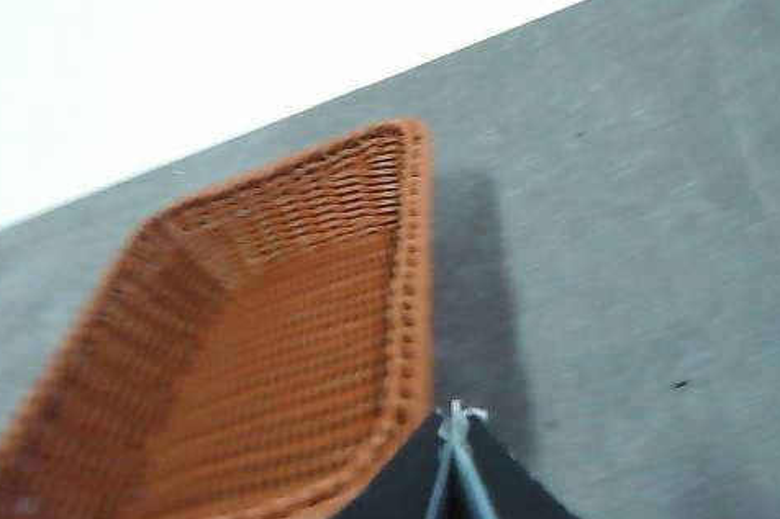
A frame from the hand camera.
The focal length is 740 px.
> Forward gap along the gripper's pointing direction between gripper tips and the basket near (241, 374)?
8.7 inches forward.
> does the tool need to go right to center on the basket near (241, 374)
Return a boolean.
false
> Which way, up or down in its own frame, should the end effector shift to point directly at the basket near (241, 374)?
Down.
